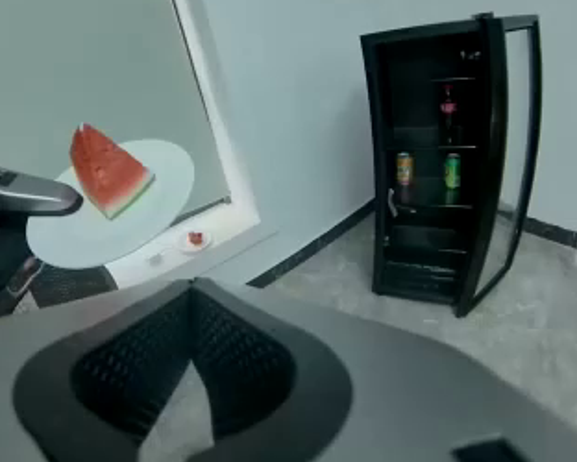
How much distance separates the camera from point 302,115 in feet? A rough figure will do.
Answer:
4 feet
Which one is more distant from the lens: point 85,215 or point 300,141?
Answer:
Point 300,141
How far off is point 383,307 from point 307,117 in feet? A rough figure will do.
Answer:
3 feet
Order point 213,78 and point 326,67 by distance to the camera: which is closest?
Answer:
Point 213,78
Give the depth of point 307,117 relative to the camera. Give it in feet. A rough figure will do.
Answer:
4 feet
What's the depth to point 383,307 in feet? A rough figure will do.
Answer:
4 feet
